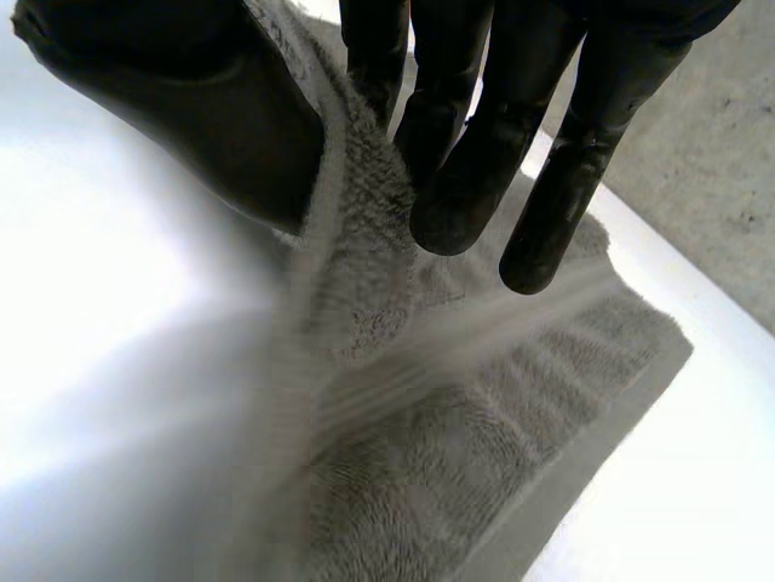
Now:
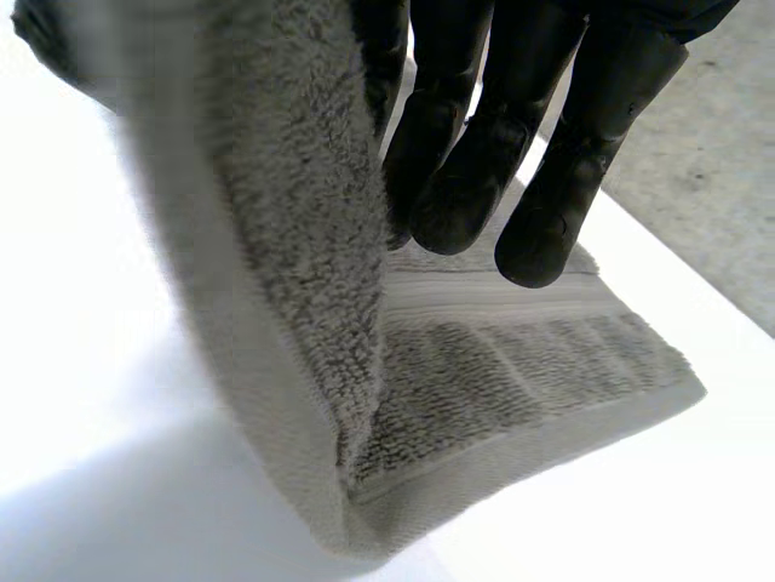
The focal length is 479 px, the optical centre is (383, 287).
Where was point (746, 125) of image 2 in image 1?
out of view
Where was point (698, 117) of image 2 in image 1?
[752, 160]
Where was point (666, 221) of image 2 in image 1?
[716, 260]
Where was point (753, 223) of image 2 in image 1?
out of view
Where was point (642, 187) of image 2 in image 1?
[692, 226]
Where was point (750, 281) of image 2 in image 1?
out of view
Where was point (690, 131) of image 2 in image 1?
[744, 174]
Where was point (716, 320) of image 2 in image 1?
[770, 365]
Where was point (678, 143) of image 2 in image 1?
[731, 185]
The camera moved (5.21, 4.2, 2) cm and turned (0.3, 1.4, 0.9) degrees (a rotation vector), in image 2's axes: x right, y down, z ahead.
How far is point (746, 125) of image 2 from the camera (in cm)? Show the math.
Match in image 1: out of view, so can't triangulate
Depth by eye ≈ 49.5 cm
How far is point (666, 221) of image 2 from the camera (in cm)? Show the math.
Match in image 1: (716, 260)
Lens distortion: small
With the camera's turn undone = (716, 260) rotated by (-0.3, -1.4, -0.9) degrees = (698, 258)
Disparity in y = 258 - 221 = 37 px
Pixels from centre = 258 - 287 = -29 px
Depth = (focal length · move down - pixels from centre · move ahead) / disparity = (479 · 4.2 - (-29) · 2) / 37 = (2011.8 - (-58)) / 37 = 2069.8 / 37 = 55.9 cm
